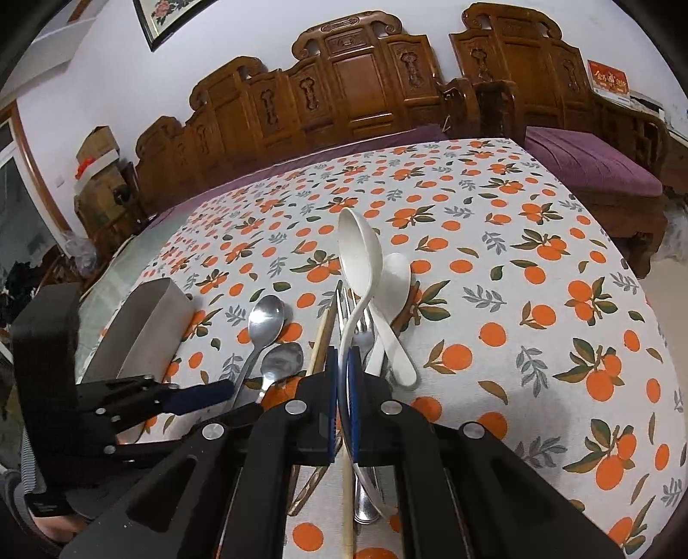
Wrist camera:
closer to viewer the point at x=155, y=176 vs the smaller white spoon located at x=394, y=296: smaller white spoon located at x=394, y=296
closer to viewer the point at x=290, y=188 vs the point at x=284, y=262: point at x=284, y=262
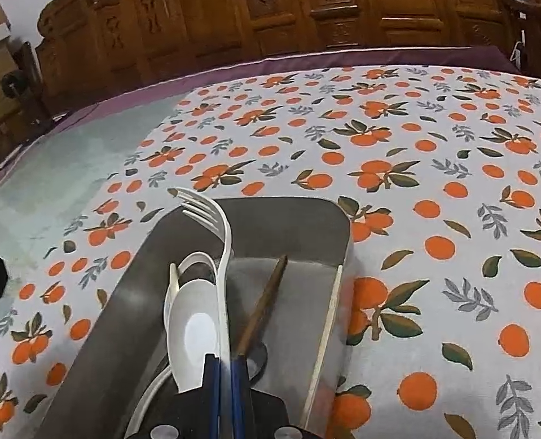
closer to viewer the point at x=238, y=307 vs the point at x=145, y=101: point at x=238, y=307
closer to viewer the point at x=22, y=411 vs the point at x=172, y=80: point at x=22, y=411
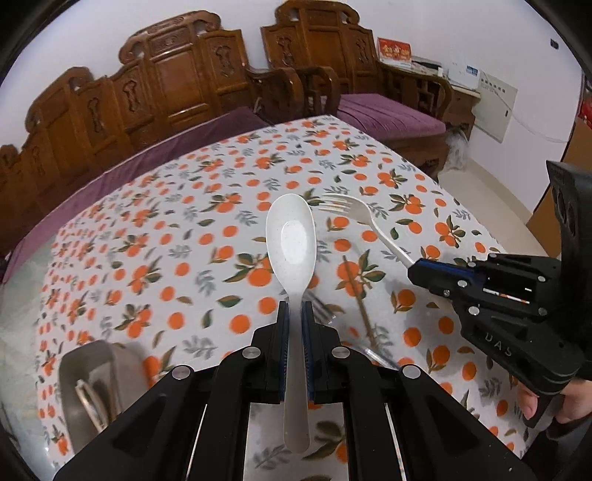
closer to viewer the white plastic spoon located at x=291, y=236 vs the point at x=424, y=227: white plastic spoon located at x=291, y=236
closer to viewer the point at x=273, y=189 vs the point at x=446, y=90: point at x=273, y=189
